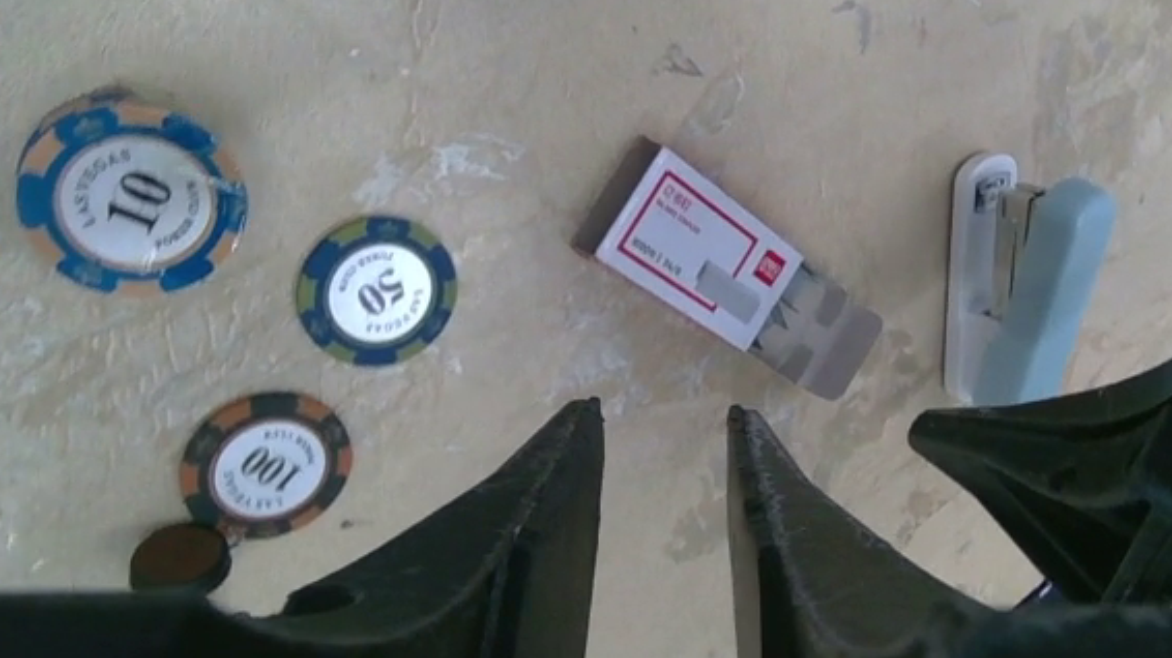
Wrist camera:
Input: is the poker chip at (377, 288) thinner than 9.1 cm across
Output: Yep.
